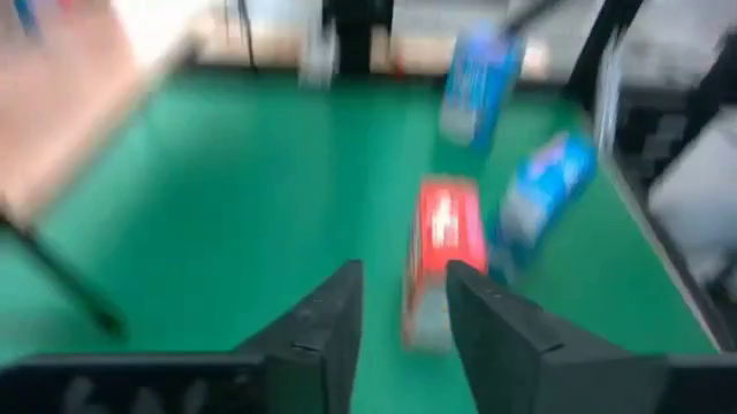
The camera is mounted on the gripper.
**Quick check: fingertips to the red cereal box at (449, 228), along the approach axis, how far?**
~13.3 centimetres

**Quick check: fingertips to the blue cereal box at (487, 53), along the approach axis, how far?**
~37.4 centimetres

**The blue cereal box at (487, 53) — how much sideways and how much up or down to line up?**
right by 12.4 centimetres and up by 8.0 centimetres

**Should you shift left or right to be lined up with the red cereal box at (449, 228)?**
right

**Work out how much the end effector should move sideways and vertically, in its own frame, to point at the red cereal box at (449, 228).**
right by 4.1 centimetres and down by 4.0 centimetres

